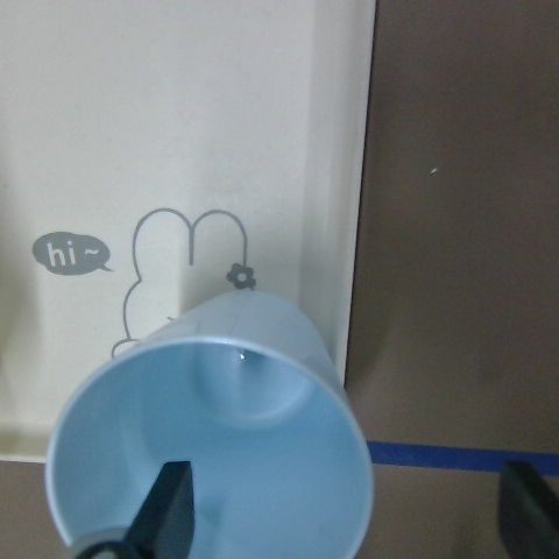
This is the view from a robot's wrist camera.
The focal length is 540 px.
Can you tell whether the speech bubble is broader than 3.6 centimeters? Reply YES or NO. NO
Can you measure the speech bubble at pixel (65, 253) to the light blue cup at pixel (233, 390)? (Unit: cm) Number only. 8.1
What depth does the camera see the light blue cup at? (Unit: cm) Number only. 20.8
Report the longest visible dimension of the speech bubble. (Unit: cm) Number only. 2.8
